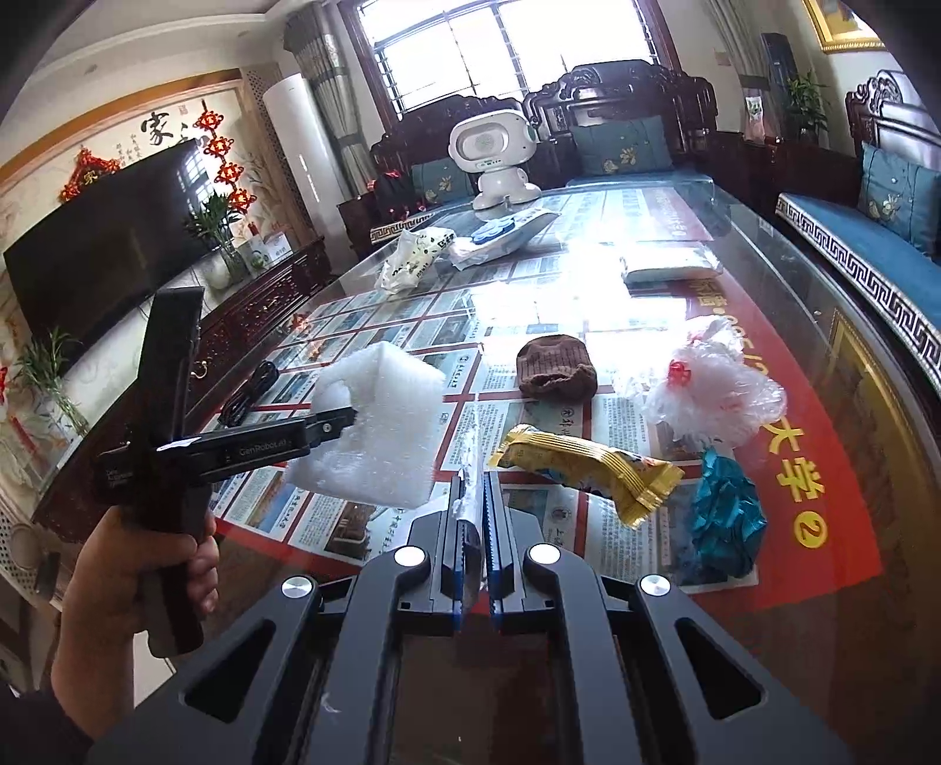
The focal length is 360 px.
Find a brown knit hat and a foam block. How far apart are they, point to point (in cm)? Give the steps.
Brown knit hat: at (553, 365), depth ≈ 28.9 cm
Foam block: at (380, 461), depth ≈ 19.4 cm
Offset across the image ≈ 13.3 cm
Depth offset = 28.9 − 19.4 = 9.5 cm
Straight-line distance = √(offset across the image² + depth offset²) = √(13.3² + 9.5²) = 16.3 cm
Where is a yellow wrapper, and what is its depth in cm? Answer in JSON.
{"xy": [638, 484], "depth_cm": 15.9}
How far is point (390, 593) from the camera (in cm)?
6.4
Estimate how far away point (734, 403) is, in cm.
16.6
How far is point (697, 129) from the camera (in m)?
1.245
